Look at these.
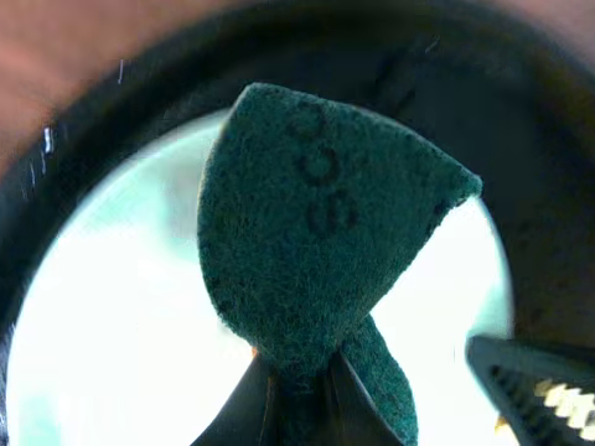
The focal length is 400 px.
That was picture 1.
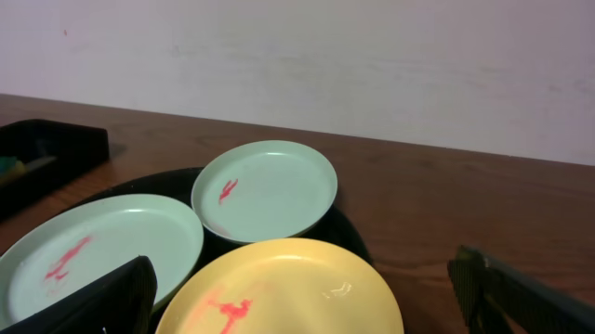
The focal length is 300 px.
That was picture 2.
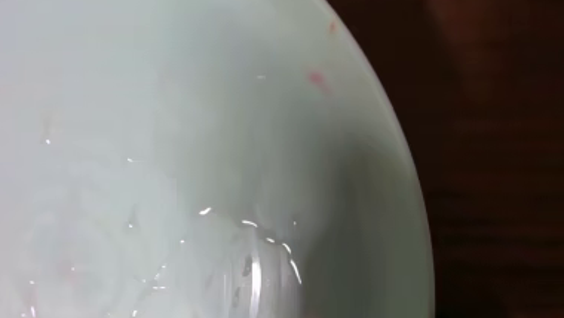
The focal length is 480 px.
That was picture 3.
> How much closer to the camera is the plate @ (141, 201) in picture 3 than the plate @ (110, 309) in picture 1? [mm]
23
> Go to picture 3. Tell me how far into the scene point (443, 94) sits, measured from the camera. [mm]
133
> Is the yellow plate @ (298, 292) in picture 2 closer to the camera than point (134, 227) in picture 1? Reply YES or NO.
NO
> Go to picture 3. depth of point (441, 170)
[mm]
130
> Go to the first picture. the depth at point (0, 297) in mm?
132
